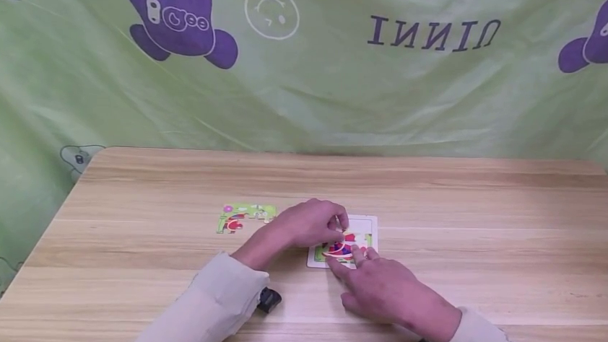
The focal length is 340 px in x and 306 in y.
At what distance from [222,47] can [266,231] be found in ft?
0.95

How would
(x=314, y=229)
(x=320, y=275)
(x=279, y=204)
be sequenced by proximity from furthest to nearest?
(x=279, y=204) → (x=320, y=275) → (x=314, y=229)

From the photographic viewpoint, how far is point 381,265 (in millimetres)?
417

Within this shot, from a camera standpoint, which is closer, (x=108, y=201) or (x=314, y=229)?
(x=314, y=229)

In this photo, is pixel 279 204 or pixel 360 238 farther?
pixel 279 204

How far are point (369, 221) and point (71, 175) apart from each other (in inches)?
23.38

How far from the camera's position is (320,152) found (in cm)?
67.2

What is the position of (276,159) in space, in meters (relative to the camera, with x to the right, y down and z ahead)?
(-0.052, -0.023, 0.669)

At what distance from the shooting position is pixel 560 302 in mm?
439

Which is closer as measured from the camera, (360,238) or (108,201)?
(360,238)

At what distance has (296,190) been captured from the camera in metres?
0.62

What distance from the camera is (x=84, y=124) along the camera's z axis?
0.67m

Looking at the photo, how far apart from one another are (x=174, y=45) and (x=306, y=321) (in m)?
0.46

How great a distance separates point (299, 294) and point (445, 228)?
271 millimetres

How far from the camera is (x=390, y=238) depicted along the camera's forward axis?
534 mm

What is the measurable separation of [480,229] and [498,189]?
4.37 inches

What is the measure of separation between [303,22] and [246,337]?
473mm

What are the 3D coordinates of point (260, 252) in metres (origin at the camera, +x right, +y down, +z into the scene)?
(-0.052, 0.111, 0.414)

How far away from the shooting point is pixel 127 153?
0.69 meters

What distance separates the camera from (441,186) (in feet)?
2.01

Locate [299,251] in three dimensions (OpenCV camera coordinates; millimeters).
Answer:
(-6, 143, 528)

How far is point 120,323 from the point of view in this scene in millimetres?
461

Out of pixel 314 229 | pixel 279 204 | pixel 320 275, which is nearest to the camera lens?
pixel 314 229
